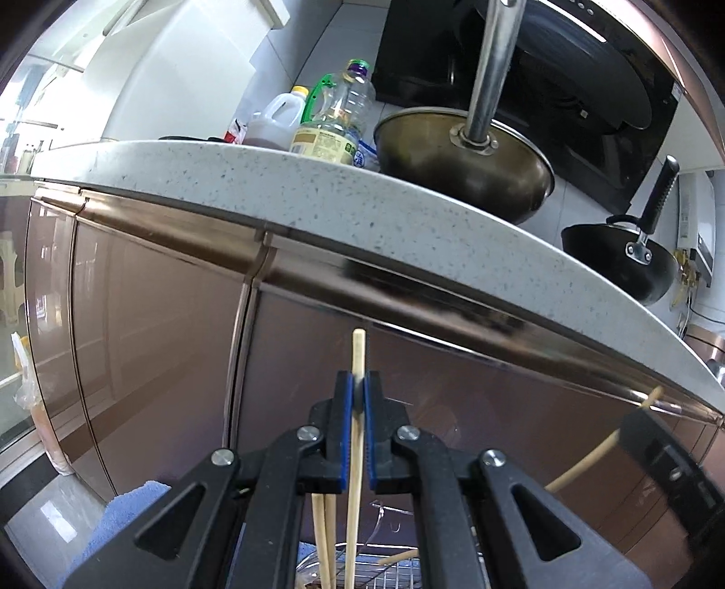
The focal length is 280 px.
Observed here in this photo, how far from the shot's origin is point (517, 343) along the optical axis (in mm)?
159

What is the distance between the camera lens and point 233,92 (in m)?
0.313

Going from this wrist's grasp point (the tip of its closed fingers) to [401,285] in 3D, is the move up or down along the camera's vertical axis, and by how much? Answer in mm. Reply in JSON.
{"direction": "up", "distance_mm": 46}

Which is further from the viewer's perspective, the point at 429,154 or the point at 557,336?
the point at 429,154

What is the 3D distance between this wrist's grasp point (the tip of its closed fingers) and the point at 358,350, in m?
0.015

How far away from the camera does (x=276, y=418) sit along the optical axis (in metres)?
0.186

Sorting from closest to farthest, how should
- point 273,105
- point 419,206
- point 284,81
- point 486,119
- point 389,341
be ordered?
point 419,206, point 389,341, point 486,119, point 273,105, point 284,81

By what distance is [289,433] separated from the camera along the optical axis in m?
0.080

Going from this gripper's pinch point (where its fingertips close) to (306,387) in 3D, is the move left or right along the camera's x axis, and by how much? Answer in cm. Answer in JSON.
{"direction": "left", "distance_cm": 3.5}

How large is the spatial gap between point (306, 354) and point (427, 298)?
0.082m

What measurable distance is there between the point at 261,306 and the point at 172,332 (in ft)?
0.282

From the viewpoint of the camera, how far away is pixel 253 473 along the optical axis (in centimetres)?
6.4

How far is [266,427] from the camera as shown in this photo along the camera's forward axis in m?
0.188

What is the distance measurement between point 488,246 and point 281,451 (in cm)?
14.0

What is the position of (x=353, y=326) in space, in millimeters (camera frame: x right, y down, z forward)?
(-4, 13, 166)

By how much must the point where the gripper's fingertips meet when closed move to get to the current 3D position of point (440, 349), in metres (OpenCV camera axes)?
(0.050, -0.007, 0.034)

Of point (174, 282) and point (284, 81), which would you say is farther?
point (284, 81)

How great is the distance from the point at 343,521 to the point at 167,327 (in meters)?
0.229

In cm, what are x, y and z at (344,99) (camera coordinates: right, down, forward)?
(-2.4, -32.8, 35.7)

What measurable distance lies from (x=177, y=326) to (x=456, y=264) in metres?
0.198

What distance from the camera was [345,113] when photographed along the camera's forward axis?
367 millimetres

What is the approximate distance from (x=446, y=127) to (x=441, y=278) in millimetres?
258

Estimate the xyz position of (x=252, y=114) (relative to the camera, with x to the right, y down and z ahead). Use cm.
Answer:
(-25.8, -45.9, 51.9)

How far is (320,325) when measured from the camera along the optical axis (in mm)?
168

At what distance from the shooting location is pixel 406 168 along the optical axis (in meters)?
0.378

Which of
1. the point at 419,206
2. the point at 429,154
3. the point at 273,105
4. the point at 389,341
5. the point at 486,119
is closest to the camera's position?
the point at 419,206

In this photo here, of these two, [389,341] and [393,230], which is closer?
[393,230]
